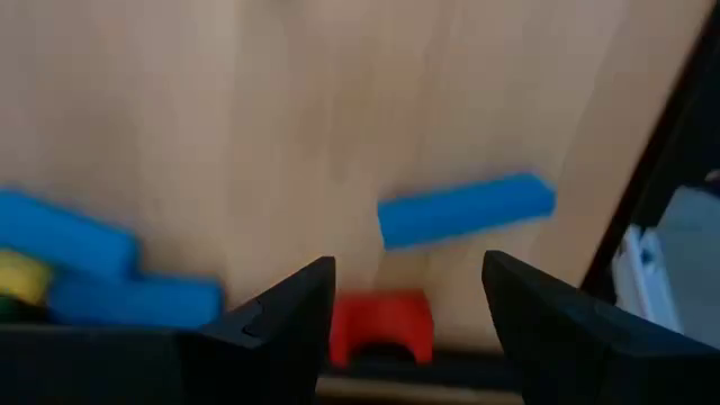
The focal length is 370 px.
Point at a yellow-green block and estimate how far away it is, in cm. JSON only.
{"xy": [26, 273], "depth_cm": 19.1}
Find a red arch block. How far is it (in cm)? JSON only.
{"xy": [380, 316], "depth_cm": 23.1}
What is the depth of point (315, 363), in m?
0.083
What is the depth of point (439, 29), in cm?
18.1
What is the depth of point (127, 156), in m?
0.192
